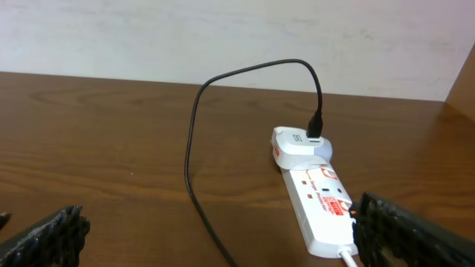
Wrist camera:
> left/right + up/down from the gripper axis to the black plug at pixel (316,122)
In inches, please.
The gripper should go 5.1 in right and 2.6 in down.
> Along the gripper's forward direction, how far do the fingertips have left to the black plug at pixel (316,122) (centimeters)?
The black plug at pixel (316,122): 23.6 cm.
